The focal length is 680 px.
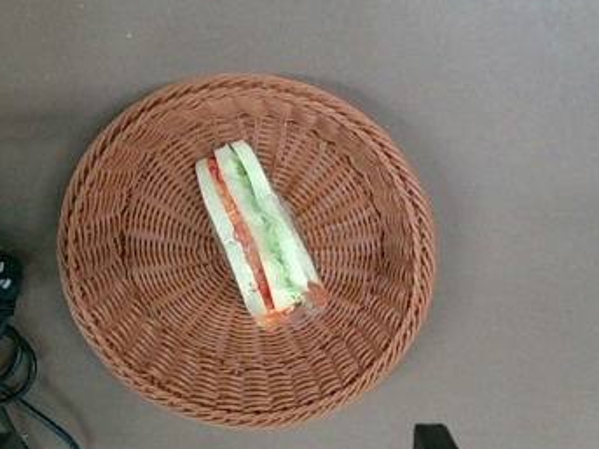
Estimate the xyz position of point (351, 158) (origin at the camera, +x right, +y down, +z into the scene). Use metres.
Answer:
(0.042, -0.053, 0.541)

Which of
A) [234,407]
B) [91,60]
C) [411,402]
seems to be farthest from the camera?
[411,402]

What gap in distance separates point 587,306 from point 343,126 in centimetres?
28.0

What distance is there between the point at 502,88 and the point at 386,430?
0.327 m

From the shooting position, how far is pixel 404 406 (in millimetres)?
626

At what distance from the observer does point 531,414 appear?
62.6 centimetres

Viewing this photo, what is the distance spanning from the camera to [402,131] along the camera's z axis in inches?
21.71

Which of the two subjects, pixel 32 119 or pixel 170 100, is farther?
pixel 32 119

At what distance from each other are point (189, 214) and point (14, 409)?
0.262 m

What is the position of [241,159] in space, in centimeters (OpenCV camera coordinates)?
(-4.4, -5.0, 52.1)

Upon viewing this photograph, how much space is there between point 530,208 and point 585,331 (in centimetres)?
12.8

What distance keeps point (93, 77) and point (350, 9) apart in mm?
213

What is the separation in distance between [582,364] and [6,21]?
0.571 meters

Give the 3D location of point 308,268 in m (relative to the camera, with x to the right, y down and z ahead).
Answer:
(0.007, 0.031, 0.489)

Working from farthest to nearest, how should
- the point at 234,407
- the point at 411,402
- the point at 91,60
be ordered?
the point at 411,402
the point at 234,407
the point at 91,60

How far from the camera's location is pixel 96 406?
2.086 feet

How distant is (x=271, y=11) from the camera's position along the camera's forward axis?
526mm

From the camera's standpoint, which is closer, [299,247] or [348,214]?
[299,247]

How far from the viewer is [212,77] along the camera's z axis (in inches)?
19.37

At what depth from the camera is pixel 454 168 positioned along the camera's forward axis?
559 mm

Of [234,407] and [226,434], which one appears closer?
[234,407]

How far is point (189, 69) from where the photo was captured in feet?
1.777

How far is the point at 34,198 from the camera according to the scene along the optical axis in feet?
1.893
